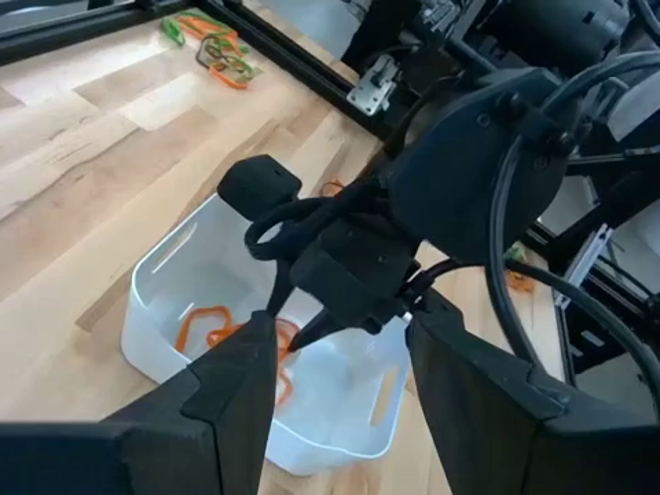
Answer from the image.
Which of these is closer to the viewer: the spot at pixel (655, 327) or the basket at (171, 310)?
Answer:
basket at (171, 310)
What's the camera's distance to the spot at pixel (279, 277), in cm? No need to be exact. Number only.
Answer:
29
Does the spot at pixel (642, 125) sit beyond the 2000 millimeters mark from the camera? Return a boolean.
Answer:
true
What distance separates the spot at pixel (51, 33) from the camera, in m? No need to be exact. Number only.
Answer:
0.45
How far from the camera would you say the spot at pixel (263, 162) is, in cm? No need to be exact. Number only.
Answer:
30
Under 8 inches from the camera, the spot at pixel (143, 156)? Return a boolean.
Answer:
false
